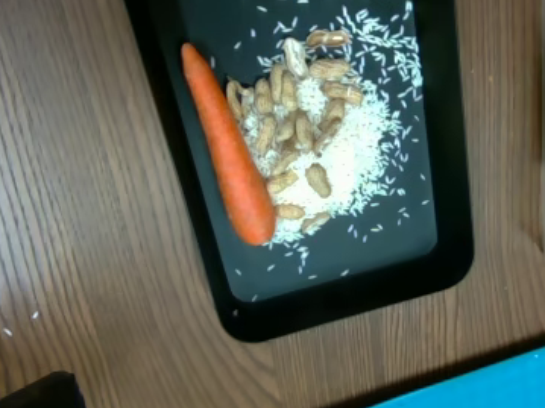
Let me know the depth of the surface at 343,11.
Looks like 32.1 cm.
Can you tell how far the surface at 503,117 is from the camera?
Roughly 36.0 cm.
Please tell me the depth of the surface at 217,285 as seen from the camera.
I'd say 36.6 cm.
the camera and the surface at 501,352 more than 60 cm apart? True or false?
False
